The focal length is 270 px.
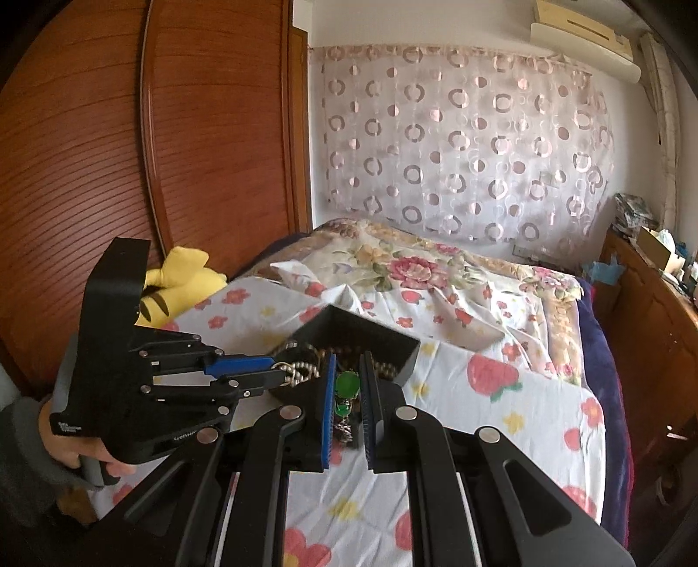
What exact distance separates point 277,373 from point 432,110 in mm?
1983

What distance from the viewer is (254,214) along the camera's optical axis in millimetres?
1106

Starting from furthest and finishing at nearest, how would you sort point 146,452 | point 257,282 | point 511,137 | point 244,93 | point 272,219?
point 511,137, point 272,219, point 244,93, point 257,282, point 146,452

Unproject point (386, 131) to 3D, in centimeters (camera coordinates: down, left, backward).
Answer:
(-121.5, -29.0, -172.5)

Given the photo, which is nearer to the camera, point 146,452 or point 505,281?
point 146,452

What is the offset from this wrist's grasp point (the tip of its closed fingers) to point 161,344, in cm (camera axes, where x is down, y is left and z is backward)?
(0.2, 14.2, -3.6)

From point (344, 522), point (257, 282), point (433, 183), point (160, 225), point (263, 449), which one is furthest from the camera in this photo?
point (433, 183)

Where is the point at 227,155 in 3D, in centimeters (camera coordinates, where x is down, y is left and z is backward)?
(-53.9, 46.7, -86.9)

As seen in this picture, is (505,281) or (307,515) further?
(505,281)

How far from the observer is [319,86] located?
67.65 inches

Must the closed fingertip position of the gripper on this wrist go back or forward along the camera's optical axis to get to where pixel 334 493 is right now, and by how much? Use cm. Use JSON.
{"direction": "forward", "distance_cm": 6.7}

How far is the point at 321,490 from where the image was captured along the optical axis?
0.654 feet

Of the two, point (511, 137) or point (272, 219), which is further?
point (511, 137)

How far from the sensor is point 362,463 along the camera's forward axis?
0.734 feet

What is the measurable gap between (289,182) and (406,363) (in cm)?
121.6

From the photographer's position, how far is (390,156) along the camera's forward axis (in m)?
1.824

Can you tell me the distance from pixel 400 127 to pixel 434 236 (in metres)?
0.888

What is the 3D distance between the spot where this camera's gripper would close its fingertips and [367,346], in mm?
205

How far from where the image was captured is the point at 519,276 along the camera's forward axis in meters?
1.036

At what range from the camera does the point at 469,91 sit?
1299mm

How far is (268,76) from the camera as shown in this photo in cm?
85.9

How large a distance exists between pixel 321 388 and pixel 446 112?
2006 millimetres

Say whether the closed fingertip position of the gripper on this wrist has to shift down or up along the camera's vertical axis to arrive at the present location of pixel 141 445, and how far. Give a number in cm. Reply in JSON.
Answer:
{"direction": "down", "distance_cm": 3.7}

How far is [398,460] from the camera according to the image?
2.66 inches

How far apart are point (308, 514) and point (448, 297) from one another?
2.786 feet

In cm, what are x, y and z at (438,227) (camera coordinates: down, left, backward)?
(-51.3, -69.8, -194.4)

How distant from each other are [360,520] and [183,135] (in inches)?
41.18
